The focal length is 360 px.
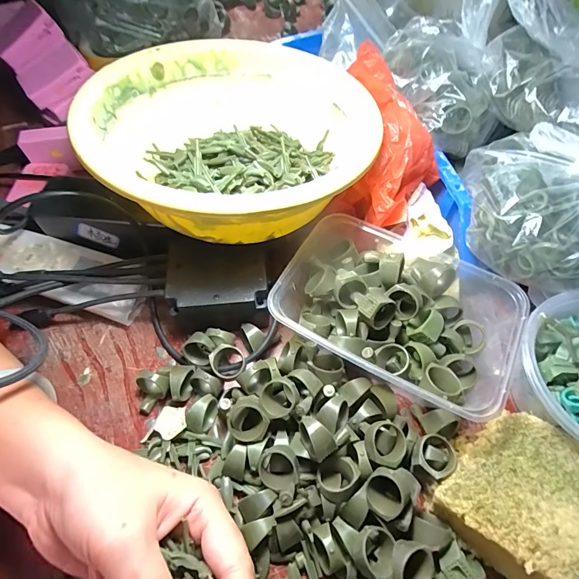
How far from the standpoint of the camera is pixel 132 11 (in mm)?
461

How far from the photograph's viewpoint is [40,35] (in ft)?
1.36

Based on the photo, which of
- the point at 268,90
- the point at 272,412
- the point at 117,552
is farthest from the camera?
the point at 268,90

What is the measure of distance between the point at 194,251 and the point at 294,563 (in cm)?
22.8

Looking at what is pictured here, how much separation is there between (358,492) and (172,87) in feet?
1.25

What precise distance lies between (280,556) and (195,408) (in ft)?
0.35

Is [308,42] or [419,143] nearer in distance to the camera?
[419,143]

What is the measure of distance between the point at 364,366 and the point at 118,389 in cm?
19.4

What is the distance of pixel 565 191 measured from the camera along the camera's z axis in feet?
0.82

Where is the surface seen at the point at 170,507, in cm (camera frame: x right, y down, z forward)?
(-6.1, 11.2, 18.8)

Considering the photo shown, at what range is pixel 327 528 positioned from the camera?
0.23m

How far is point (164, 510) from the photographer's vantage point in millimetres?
187

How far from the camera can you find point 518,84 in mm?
283

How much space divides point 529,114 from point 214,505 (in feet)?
1.15

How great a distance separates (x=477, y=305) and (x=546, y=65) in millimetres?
197

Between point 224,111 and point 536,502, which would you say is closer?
point 536,502

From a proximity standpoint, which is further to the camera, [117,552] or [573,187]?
[573,187]

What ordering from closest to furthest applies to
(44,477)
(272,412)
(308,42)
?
(44,477) < (272,412) < (308,42)

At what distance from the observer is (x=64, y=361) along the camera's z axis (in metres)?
0.30

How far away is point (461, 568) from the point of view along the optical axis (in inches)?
8.30

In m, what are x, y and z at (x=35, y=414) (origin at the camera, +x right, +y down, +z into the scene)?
(-0.149, 0.074, 0.217)

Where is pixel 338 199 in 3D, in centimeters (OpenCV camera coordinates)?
(4.4, -7.9, 32.2)

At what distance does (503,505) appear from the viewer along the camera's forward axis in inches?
8.24
